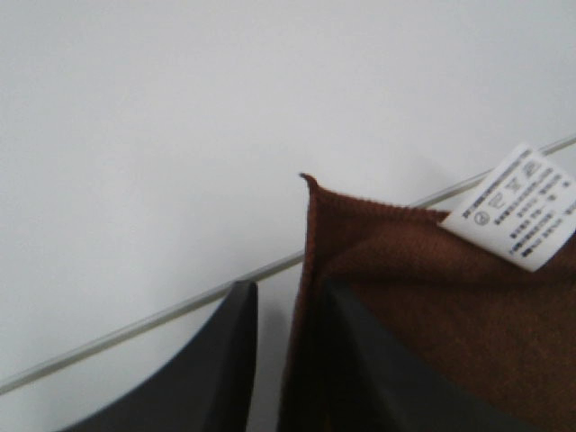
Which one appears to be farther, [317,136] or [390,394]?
[317,136]

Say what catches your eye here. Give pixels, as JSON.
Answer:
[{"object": "white tag", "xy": [523, 216]}]

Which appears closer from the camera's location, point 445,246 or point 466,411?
point 466,411

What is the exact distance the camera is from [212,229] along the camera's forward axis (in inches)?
7.47

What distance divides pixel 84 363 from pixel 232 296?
0.293ft

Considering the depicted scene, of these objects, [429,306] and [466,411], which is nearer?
[466,411]

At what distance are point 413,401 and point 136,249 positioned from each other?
0.480ft

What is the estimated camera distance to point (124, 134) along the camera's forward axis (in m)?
0.23

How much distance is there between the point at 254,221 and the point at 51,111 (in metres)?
0.14

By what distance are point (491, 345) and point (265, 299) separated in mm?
79

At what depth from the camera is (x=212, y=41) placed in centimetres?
26.2

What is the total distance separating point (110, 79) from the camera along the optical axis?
0.25 m

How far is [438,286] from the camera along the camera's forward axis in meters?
0.15

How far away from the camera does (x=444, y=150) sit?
20.3 cm

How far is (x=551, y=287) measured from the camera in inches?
5.78

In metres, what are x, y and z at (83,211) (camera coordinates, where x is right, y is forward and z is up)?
(-0.091, 0.201, -0.007)

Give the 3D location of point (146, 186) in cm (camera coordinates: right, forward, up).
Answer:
(-6.5, 20.6, 0.4)

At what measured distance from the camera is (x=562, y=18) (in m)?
0.24
